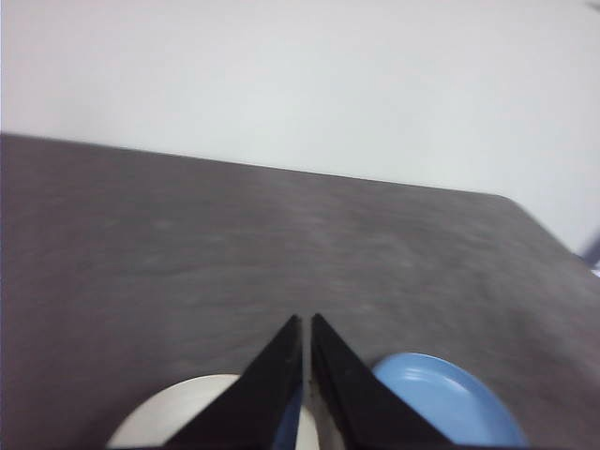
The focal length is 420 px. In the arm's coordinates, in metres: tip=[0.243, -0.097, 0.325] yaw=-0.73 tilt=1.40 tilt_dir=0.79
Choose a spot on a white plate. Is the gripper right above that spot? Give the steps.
White plate: at (178, 417)
Going straight down, the gripper lands: below the picture
Error right in the picture ≈ -0.032 m
Error up in the picture ≈ 0.160 m
Picture right, in the arm's axes = (cos(yaw), sin(yaw)) = (cos(-0.73), sin(-0.73)) = (0.745, -0.667)
Picture up, in the arm's axes = (-sin(yaw), cos(yaw)) = (0.667, 0.745)
Move = error right · picture right + error up · picture up = -0.032 · (0.745, -0.667) + 0.160 · (0.667, 0.745) = (0.083, 0.141) m
Target = tip + move = (0.243, -0.097) + (0.083, 0.141) = (0.326, 0.044) m
Length of the move = √(0.083² + 0.141²) = 0.164 m
Lined up (within 0.02 m)? 0.164 ≥ 0.02, so no
